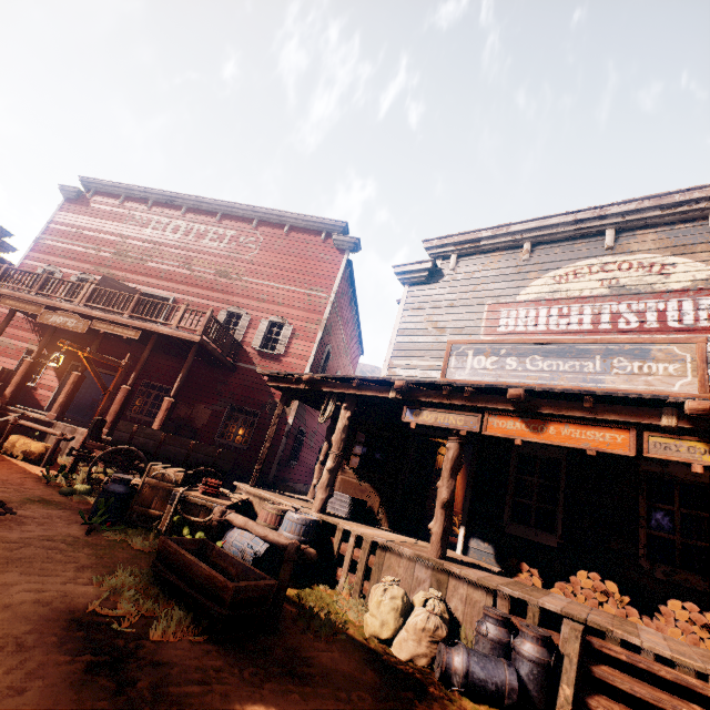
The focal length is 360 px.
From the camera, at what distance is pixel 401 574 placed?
219 inches

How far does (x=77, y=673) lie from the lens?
2521 millimetres

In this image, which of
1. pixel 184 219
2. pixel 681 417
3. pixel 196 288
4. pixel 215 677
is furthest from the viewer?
pixel 184 219

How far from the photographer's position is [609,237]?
789 centimetres

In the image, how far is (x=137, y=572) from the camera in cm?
424

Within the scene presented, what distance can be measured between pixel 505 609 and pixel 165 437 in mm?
7574

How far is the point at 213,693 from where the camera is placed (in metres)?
2.69

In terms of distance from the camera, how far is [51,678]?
2408 mm

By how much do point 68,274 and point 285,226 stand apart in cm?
1087

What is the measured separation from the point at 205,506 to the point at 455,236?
9.00 meters

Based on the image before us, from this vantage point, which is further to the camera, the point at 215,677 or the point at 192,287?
the point at 192,287

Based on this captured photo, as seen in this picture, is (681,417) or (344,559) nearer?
(681,417)

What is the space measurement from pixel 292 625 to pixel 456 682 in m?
1.91

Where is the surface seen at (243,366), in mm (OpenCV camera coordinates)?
(-4686, 490, 14922)

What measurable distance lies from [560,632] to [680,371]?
3702mm

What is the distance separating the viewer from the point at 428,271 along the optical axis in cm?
1027

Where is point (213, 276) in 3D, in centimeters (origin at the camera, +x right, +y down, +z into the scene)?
(-664, -367, 1667)

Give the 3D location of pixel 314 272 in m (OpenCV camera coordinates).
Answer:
(-1.87, -3.81, 16.36)

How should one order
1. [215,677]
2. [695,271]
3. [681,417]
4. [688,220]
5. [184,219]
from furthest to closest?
[184,219] > [688,220] > [695,271] > [681,417] > [215,677]

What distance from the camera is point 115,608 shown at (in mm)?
3502

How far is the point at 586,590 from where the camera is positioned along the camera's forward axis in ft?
17.3

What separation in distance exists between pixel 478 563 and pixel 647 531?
106 inches

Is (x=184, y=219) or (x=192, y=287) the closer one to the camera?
(x=192, y=287)
